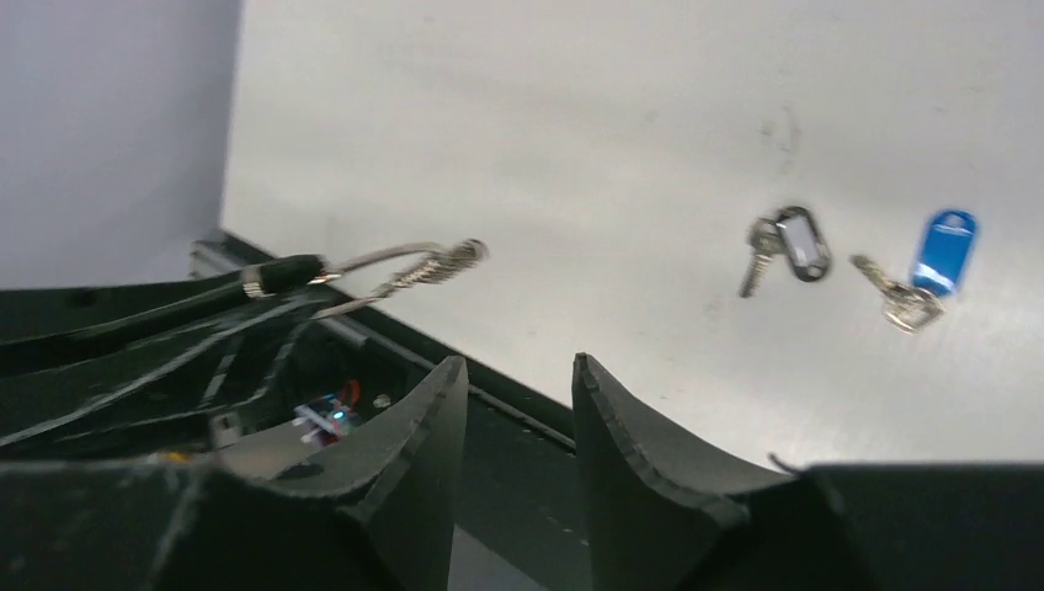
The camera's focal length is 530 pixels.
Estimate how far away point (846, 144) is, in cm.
30.9
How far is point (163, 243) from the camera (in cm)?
67.4
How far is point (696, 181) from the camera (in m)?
0.36
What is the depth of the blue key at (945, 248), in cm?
28.3
